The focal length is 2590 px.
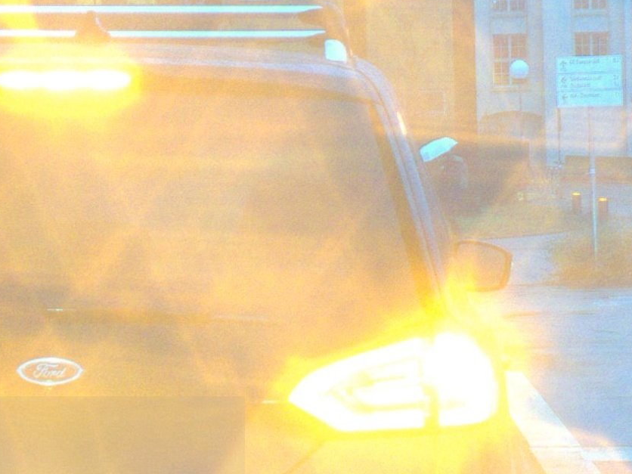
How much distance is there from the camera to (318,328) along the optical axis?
188 inches

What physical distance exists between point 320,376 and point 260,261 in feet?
0.78

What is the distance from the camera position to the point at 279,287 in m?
4.78

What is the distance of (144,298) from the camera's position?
4.78 m

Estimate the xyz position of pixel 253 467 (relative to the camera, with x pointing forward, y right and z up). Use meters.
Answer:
(4.74, -0.11, -0.42)

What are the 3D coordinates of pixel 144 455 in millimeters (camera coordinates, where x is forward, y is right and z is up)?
(4727, -311, -395)

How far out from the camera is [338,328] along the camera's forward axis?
4781mm

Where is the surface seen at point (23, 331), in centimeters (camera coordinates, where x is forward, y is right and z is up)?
(478, -54, -17)

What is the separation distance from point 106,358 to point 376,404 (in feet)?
1.66

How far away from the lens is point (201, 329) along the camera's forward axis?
478cm

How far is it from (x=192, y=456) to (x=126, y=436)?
0.13 metres

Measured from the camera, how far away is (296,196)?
187 inches

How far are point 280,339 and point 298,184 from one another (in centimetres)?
29

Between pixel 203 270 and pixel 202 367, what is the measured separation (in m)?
0.18

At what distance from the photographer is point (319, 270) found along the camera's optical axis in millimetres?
4833

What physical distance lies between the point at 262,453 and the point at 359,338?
0.27 m

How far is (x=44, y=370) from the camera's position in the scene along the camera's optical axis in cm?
476

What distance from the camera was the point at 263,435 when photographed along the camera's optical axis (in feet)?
15.6
